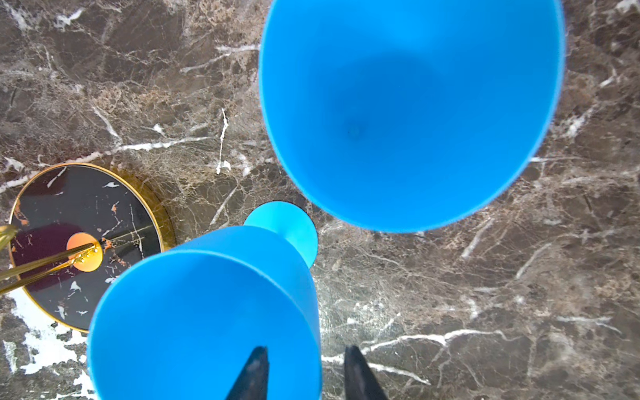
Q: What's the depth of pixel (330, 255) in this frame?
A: Pixel (330, 255) sits 254 mm from the camera.
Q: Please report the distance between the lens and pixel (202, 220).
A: Pixel (202, 220) is at a depth of 250 mm.
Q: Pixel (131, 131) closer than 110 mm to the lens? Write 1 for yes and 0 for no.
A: 0
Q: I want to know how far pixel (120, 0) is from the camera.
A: In camera coordinates, pixel (120, 0) has a depth of 229 mm.
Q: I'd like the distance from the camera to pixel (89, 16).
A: The camera is separated from pixel (89, 16) by 231 mm.
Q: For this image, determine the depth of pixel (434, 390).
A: Looking through the camera, pixel (434, 390) is about 269 mm away.
